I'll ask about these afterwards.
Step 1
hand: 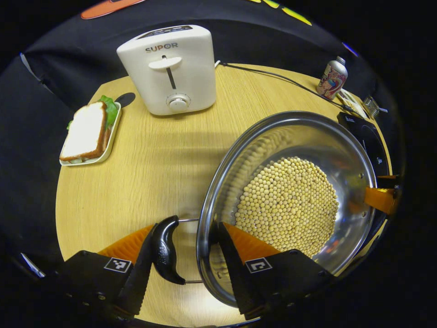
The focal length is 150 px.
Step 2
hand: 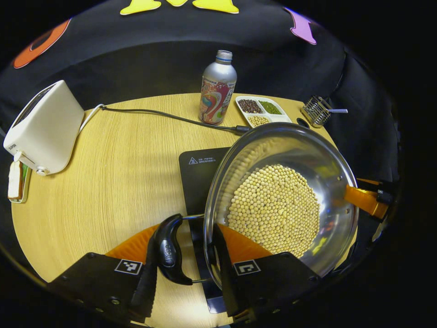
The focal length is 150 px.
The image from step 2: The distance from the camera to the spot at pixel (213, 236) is 112 millimeters.
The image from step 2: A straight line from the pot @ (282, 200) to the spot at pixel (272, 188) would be 26 millimeters long.
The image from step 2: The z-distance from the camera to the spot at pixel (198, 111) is 347 millimeters.
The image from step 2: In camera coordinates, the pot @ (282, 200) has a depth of 189 millimeters.
